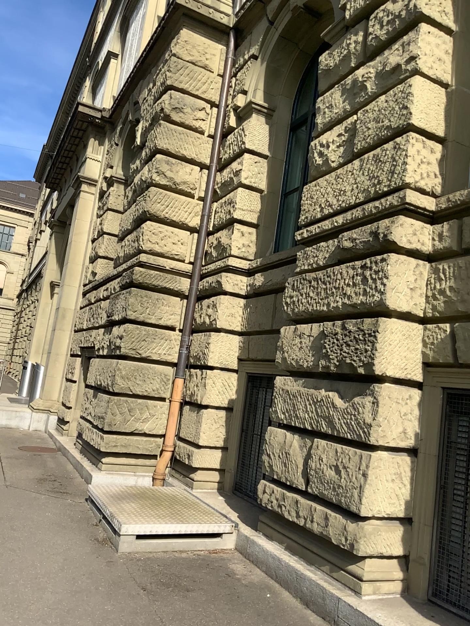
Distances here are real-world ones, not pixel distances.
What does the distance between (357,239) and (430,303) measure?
0.85 m

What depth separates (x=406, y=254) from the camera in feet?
13.4

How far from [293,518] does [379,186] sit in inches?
116

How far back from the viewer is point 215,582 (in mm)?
4238

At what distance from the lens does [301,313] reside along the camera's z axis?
498cm

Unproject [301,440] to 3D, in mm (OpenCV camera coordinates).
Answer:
(592, 1185, 4613)

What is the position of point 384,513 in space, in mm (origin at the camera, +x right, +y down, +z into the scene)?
(1098, 1517, 3816)

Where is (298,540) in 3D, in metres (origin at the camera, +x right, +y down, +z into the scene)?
(0.55, 1.99, 4.43)

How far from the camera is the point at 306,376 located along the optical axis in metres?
4.73

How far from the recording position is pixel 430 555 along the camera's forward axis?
152 inches

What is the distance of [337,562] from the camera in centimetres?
398

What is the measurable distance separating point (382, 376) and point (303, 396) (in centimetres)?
91

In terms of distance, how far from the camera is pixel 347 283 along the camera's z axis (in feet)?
14.5

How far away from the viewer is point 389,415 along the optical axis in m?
3.92

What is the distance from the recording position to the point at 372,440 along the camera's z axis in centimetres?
394

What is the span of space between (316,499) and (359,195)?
2646 millimetres
